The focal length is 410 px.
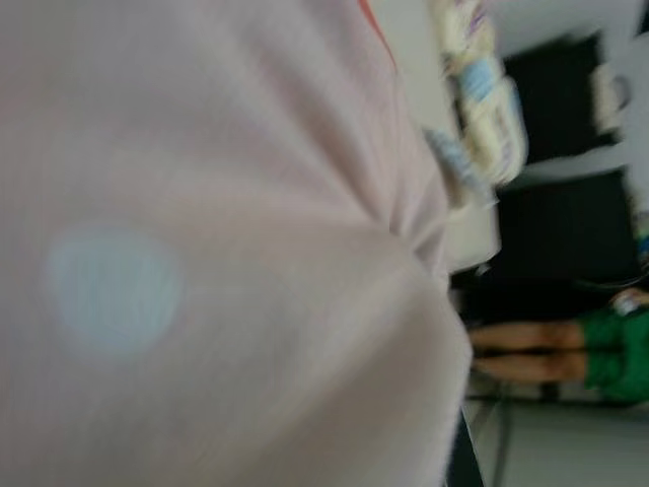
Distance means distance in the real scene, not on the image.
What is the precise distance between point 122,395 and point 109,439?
11 millimetres

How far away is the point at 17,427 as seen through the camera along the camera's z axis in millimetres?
99

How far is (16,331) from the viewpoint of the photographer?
0.111 metres

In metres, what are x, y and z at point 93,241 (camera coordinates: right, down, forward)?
(-0.081, -0.001, 0.140)

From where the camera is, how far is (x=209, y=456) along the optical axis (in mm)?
121

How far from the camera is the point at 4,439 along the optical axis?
97 mm

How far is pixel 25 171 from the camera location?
0.120 m

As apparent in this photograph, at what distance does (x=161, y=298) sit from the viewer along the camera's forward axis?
13.1 cm

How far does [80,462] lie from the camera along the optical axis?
10.5 cm

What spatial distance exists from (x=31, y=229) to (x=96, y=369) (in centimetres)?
4.7

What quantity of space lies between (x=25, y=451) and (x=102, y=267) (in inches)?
2.07

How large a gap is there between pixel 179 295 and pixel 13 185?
0.057 meters

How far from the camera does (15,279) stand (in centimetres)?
11.5

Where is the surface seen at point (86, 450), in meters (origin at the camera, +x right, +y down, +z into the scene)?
(-0.063, 0.054, 0.106)

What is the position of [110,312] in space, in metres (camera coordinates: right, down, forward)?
(-0.066, 0.021, 0.124)

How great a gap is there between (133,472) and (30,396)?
33mm

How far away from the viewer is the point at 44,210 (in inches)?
4.91
